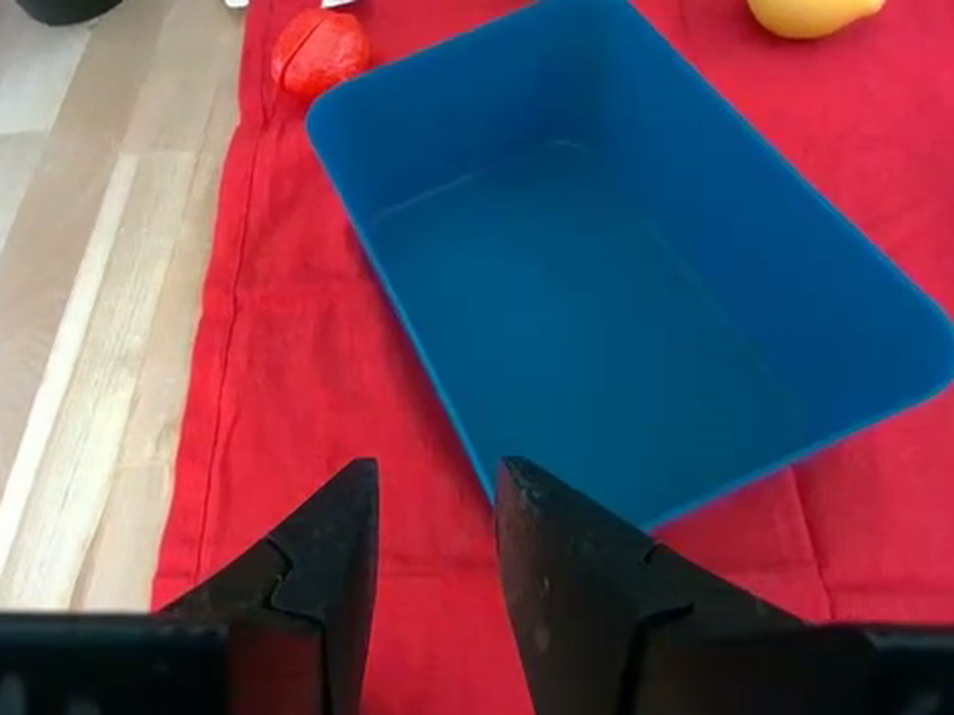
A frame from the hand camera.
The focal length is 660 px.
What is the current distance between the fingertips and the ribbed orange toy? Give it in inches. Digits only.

10

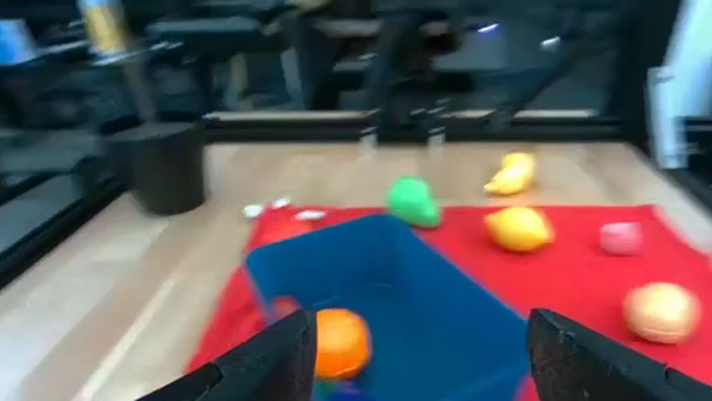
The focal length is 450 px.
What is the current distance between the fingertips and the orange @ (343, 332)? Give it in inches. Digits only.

7

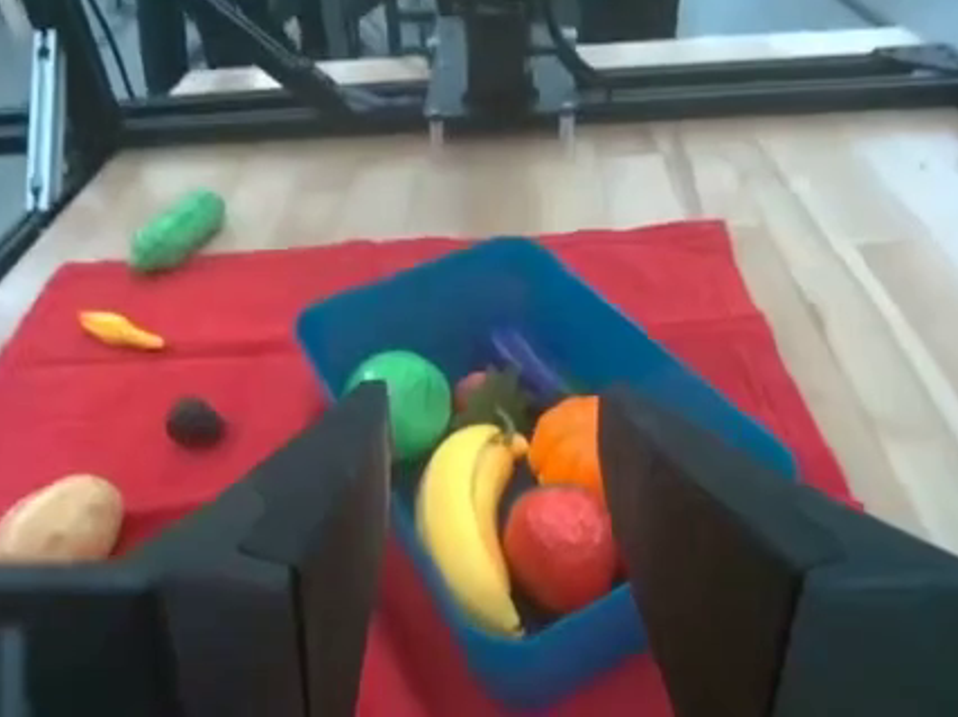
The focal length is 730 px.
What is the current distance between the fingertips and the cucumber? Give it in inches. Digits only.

17

